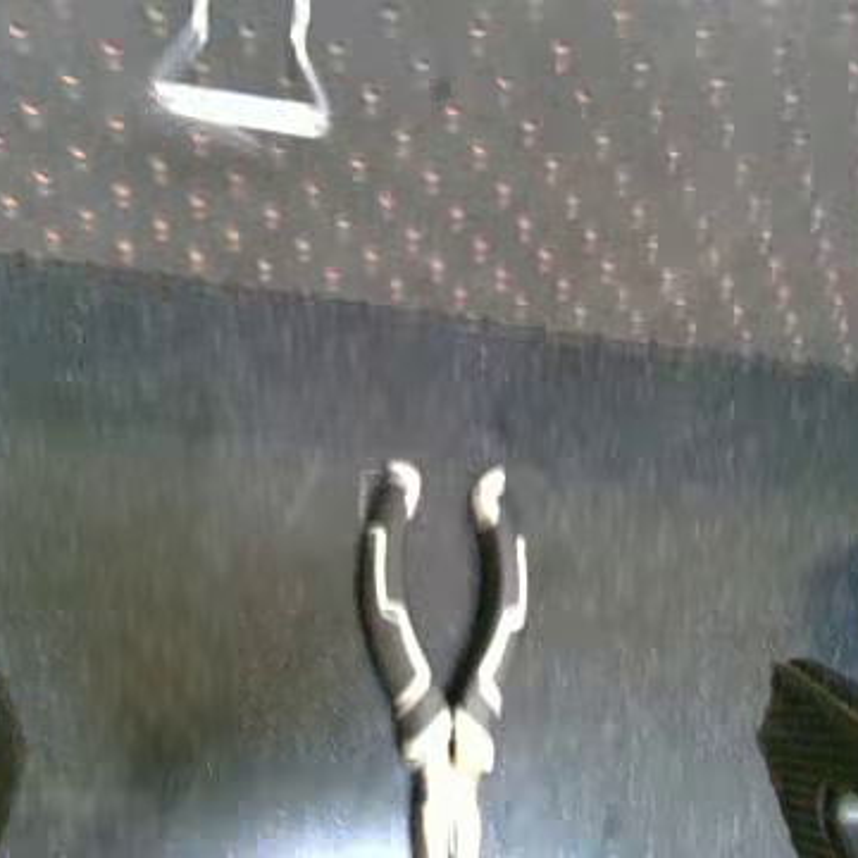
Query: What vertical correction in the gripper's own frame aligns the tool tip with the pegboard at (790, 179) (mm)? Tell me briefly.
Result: It's 34 mm up in the gripper's frame.
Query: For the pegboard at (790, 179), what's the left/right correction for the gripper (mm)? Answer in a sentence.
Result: Taken left-right from the claw, the pegboard at (790, 179) is located 129 mm right.
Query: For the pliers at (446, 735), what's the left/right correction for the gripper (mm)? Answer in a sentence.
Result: Taken left-right from the claw, the pliers at (446, 735) is located 17 mm right.
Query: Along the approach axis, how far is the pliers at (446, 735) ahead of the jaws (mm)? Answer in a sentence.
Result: In the gripper's forward direction, the gap from the tips to the pliers at (446, 735) measures 115 mm.
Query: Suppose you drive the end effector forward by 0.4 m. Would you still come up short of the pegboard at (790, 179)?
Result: no
